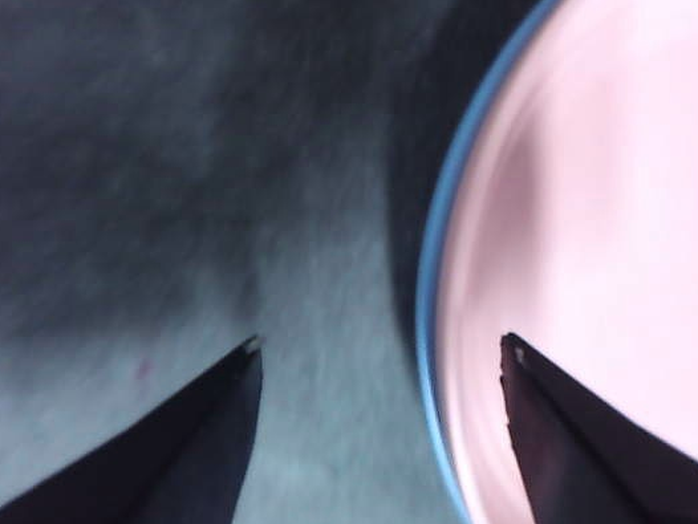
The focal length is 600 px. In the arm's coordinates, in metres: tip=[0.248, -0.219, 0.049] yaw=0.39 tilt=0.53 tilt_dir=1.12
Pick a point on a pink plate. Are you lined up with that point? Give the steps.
Pink plate: pixel (625, 219)
Going straight down, the gripper lands at: (342, 328)
Offset right in the picture ≈ 0.082 m
Offset up in the picture ≈ 0.026 m
Picture right, in the arm's axes = (cos(yaw), sin(yaw)) = (cos(0.39), sin(0.39)) = (0.925, 0.380)
Picture up, in the arm's axes = (-sin(yaw), cos(yaw)) = (-0.380, 0.925)
Move = offset right × picture right + offset up × picture up = 0.082 × (0.925, 0.380) + 0.026 × (-0.380, 0.925) = (0.066, 0.055) m
Goal = tip + move = (0.248, -0.219) + (0.066, 0.055) = (0.314, -0.164) m
Length of the move = √(0.066² + 0.055²) = 0.086 m
Lined up (within 0.02 m)? 0.086 ≥ 0.02, so no
